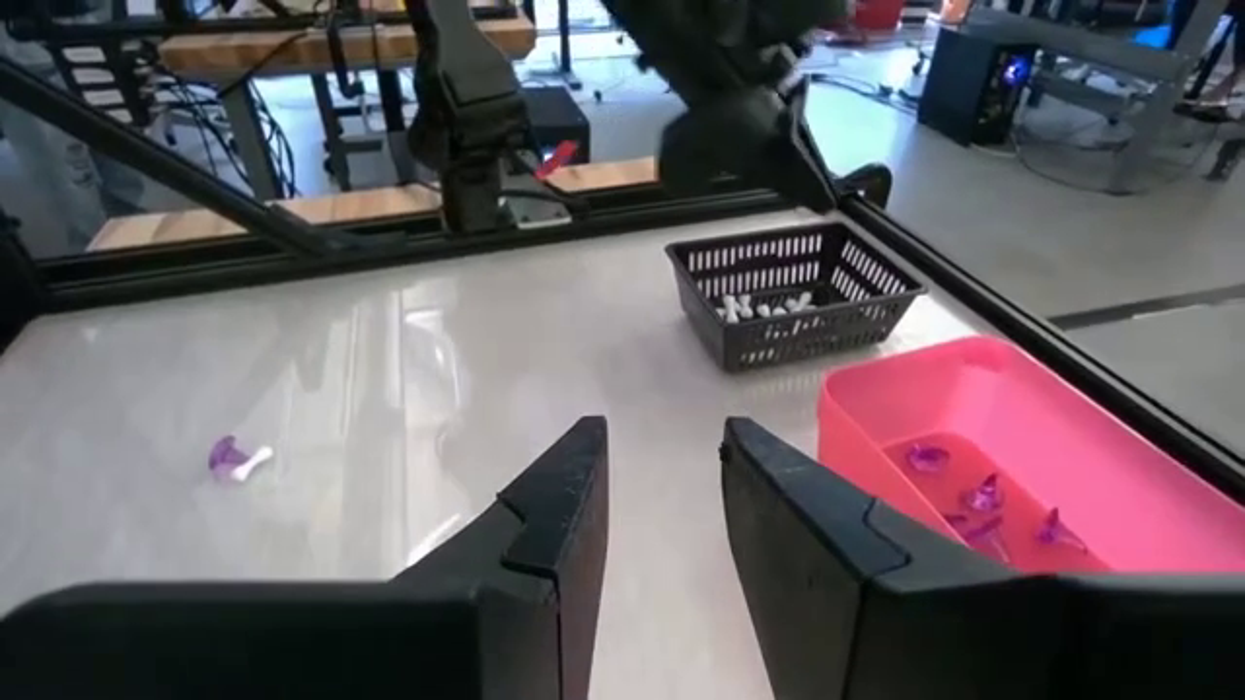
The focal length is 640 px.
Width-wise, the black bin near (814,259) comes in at 6.3 in.
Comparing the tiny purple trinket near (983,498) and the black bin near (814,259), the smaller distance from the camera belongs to the tiny purple trinket.
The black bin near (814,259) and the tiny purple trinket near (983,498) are 9.2 in apart.
